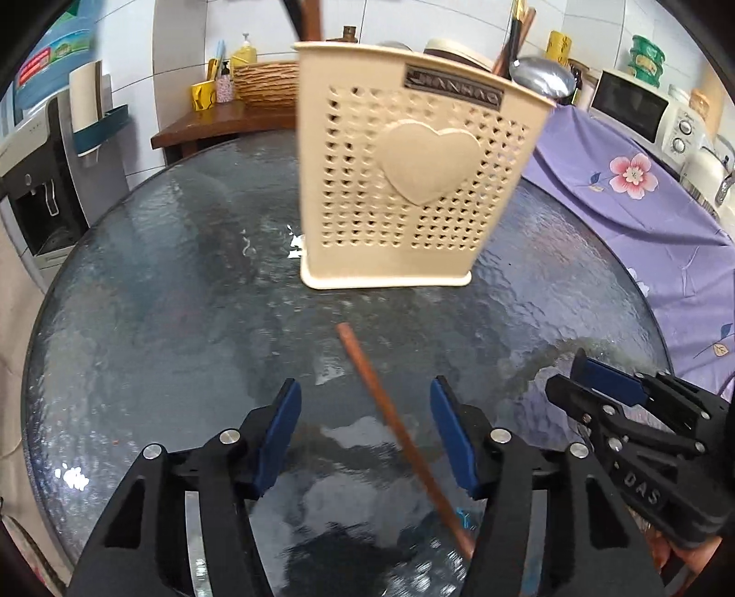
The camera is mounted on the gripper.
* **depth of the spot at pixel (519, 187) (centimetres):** 40.6
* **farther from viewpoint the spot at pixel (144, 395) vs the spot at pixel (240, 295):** spot at pixel (240, 295)
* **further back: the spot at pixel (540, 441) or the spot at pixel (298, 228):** spot at pixel (298, 228)
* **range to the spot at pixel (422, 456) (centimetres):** 13.3
